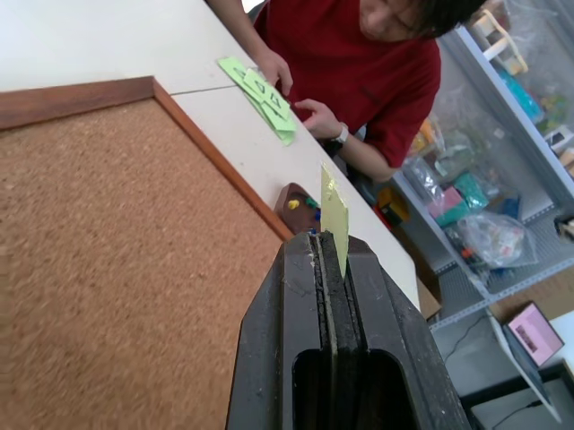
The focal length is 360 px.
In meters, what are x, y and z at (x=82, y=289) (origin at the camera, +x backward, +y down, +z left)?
(-0.143, 0.030, 0.084)

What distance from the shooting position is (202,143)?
0.28 meters

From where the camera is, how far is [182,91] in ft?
1.11

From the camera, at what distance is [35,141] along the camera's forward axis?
16.6 centimetres

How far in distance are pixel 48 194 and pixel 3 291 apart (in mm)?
50

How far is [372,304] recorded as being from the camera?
0.07m

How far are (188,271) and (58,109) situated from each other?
111 millimetres

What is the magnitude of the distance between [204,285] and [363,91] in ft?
2.46

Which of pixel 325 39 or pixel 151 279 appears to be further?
pixel 325 39

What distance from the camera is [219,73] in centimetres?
44.8

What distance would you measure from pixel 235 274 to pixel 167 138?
110 mm

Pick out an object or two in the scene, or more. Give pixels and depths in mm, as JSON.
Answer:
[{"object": "tray", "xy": [296, 204], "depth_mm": 354}]

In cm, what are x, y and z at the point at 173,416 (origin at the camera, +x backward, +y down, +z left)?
(-14.3, 8.2, 4.6)

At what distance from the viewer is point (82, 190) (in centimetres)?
17.1

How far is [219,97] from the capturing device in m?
0.41

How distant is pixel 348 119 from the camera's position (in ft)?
2.81

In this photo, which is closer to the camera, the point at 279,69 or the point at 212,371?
the point at 212,371

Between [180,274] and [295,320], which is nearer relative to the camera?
[295,320]
